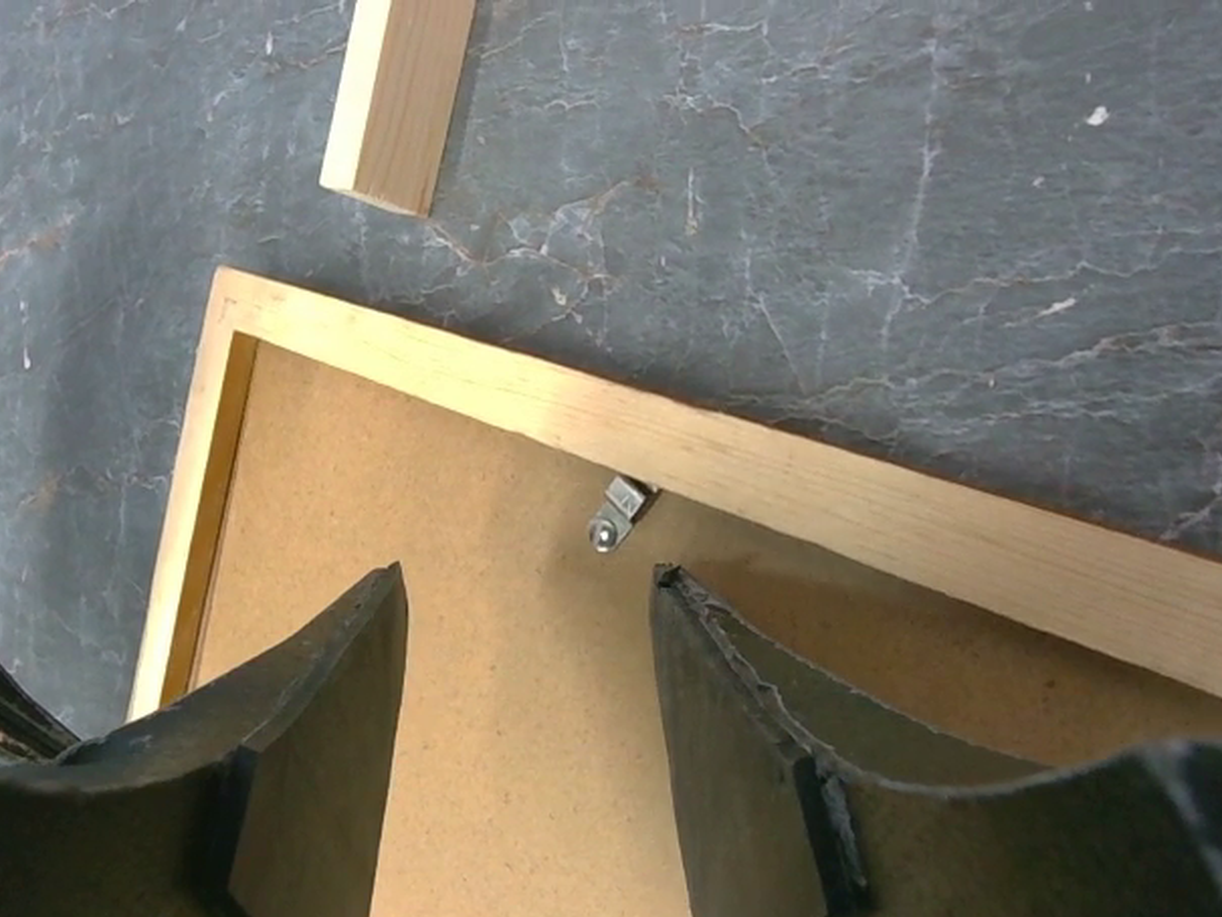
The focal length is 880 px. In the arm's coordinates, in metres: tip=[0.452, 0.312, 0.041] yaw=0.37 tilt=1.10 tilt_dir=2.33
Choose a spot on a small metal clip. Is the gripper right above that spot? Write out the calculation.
Small metal clip: pixel (627, 503)
Spot straight below the gripper: (596, 583)
Offset right in the image ≈ 0.009 m
Offset up in the image ≈ 0.015 m
Image right, in the arm's axes = (cos(yaw), sin(yaw)) = (cos(0.37), sin(0.37)) = (0.932, 0.362)
Image up, in the arm's axes = (-sin(yaw), cos(yaw)) = (-0.362, 0.932)
Move = offset right × image right + offset up × image up = 0.009 × (0.932, 0.362) + 0.015 × (-0.362, 0.932) = (0.003, 0.017) m
Goal = tip + move = (0.452, 0.312) + (0.003, 0.017) = (0.455, 0.329) m
Length of the move = √(0.003² + 0.017²) = 0.017 m
Lined up (within 0.02 m)? 0.017 < 0.02, so yes
